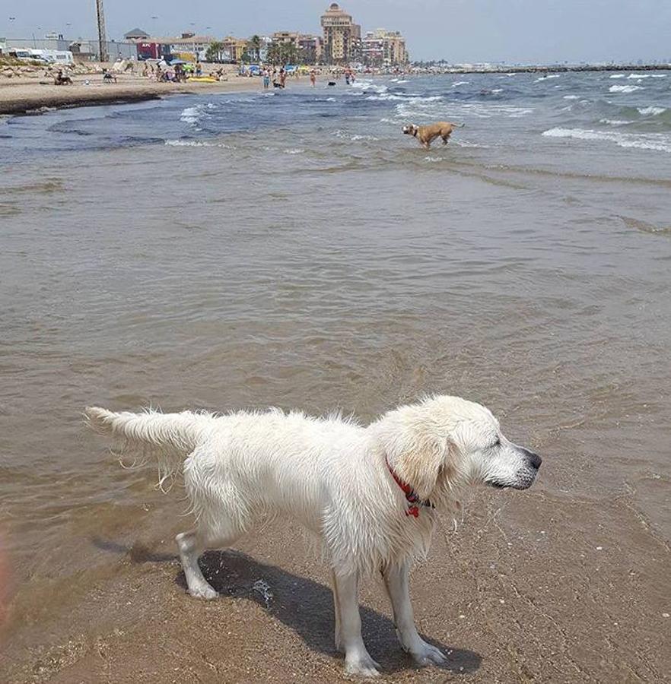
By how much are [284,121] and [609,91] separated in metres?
29.6

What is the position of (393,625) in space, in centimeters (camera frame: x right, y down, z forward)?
(31, 151, 387)

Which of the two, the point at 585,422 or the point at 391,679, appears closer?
the point at 391,679

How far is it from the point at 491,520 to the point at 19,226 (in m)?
10.6

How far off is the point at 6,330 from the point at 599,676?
655 centimetres

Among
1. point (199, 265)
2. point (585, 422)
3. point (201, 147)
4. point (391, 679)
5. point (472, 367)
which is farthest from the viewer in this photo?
point (201, 147)

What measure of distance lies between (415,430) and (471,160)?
18.6 metres

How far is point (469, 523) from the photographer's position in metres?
4.54

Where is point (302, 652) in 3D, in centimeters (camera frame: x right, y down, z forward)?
(-17, 156, 364)

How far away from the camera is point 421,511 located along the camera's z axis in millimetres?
3443

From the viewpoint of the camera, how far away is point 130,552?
172 inches

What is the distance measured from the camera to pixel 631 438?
17.9ft

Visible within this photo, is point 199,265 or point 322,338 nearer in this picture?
point 322,338

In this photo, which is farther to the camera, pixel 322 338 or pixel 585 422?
pixel 322 338

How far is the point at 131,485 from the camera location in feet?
16.5

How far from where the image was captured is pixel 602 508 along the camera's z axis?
15.3ft

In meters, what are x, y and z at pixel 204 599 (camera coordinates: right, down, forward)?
(-0.73, 1.43, 4.02)

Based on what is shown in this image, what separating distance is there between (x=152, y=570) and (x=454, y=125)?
75.9 feet

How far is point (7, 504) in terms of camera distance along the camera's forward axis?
4.77 metres

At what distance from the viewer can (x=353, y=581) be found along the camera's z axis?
3.49 m

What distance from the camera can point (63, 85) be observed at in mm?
64750

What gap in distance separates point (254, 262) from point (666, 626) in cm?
753

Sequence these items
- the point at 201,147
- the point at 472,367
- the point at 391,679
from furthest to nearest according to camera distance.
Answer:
the point at 201,147, the point at 472,367, the point at 391,679
